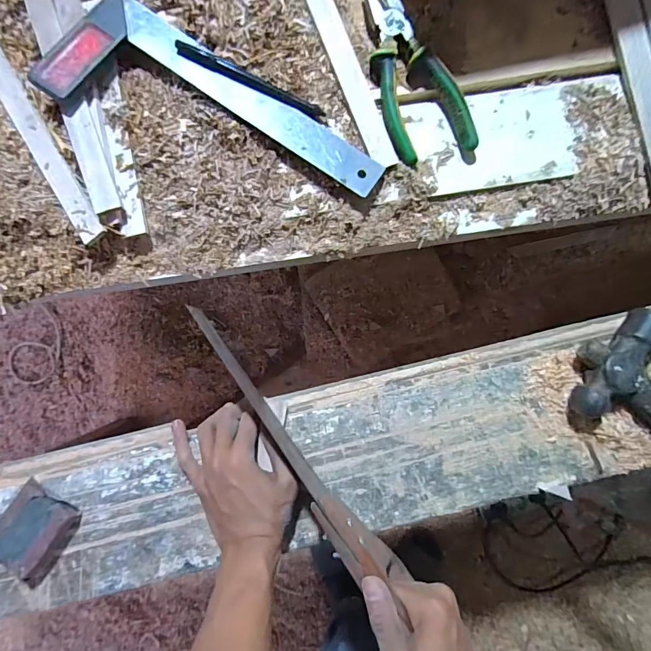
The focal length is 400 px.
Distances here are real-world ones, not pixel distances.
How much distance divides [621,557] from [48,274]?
49.07 inches

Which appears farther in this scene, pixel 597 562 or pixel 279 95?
pixel 597 562

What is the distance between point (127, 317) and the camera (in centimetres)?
81.3

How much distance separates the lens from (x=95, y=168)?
347 mm

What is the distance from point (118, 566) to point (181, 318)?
1.653 ft

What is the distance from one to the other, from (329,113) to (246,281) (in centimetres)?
43.2

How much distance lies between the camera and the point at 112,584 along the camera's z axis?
36.2 cm

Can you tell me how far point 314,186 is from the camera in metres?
0.390

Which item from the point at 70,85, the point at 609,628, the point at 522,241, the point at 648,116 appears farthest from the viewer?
the point at 609,628

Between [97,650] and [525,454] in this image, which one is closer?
[525,454]

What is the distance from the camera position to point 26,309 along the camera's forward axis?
0.893m

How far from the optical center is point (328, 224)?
0.396m

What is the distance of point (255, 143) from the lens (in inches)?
14.99

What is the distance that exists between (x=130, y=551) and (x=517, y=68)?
59.1 centimetres

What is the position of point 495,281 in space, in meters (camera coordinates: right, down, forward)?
(0.324, -0.084, 0.796)

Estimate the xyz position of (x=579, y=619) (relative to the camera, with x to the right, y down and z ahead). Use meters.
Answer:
(0.562, 0.658, 0.918)

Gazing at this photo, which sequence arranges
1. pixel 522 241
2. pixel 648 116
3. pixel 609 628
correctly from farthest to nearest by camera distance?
pixel 609 628
pixel 522 241
pixel 648 116

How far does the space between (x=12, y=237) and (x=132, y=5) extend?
24.4 cm

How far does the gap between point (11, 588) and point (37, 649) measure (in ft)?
2.833

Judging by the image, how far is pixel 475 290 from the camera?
80.8cm

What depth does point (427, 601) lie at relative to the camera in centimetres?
29.7

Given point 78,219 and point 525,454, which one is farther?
point 525,454

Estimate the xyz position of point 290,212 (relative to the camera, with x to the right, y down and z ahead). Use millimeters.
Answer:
(-35, -109, 389)
